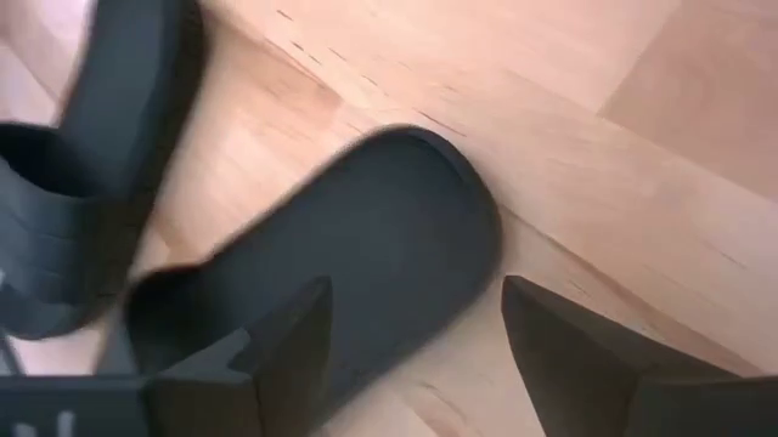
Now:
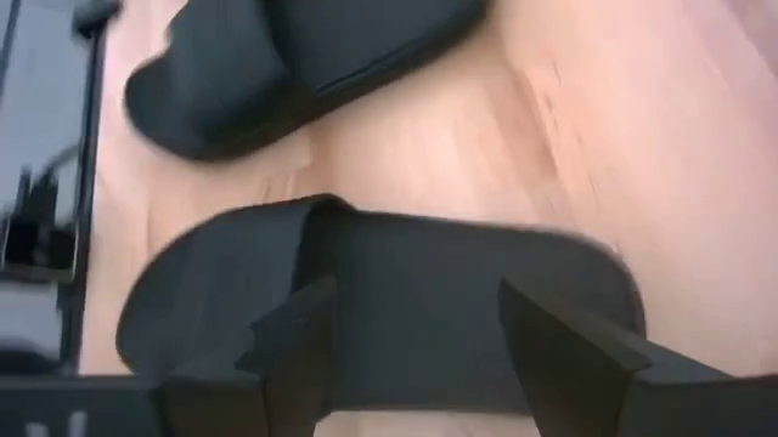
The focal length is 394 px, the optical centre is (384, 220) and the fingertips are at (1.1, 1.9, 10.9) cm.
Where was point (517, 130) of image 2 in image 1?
[289, 89]
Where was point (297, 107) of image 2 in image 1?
[118, 221]
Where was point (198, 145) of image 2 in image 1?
[73, 311]
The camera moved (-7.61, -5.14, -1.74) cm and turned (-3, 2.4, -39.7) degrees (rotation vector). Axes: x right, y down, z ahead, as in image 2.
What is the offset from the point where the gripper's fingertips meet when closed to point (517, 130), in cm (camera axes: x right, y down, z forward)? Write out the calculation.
In image 1: (289, 89)
Lens distortion: small
Without the rotation = (289, 89) rotated by (3, -2.4, 39.7) degrees = (386, 29)
Parallax in x = 386 - 517 = -131 px
Pixels from centre = 386 - 384 = 2 px
Depth = (focal length * move right - pixels from centre * move ahead) / parallax = (394 * (-7.61) - 2 * (-1.74)) / (-131) = (-2998.34 - (-3.48)) / (-131) = -2994.86 / (-131) = 22.9 cm
Right of the camera = (x - centre x) * depth / focal length = (517 - 384) * 22.9 / 394 = 7.7 cm
Down from the camera = (y - centre y) * depth / focal length = (130 - 220) * 22.9 / 394 = -5.2 cm
From the fingertips = (right, down, depth) - fingertips = (7.7, -5.2, 22.9) - (1.1, 1.9, 10.9) = (6.6, -7.1, 12.0) cm
If I closed now, would that point be between the fingertips? no
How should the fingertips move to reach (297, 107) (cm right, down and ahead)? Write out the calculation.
In image 1: (118, 221)
Lens distortion: small
Without the rotation = (118, 221) rotated by (3, -2.4, 39.7) degrees = (162, 19)
Parallax in x = 162 - 297 = -135 px
Pixels from centre = 162 - 384 = -222 px
Depth = (focal length * move right - pixels from centre * move ahead) / parallax = (394 * (-7.61) - (-222) * (-1.74)) / (-135) = (-2998.34 - 386.28) / (-135) = -3384.62 / (-135) = 25.1 cm
Right of the camera = (x - centre x) * depth / focal length = (297 - 384) * 25.1 / 394 = -5.5 cm
Down from the camera = (y - centre y) * depth / focal length = (107 - 220) * 25.1 / 394 = -7.2 cm
From the fingertips = (right, down, depth) - fingertips = (-5.5, -7.2, 25.1) - (1.1, 1.9, 10.9) = (-6.6, -9.1, 14.2) cm
If I closed now, would that point be between the fingertips? no
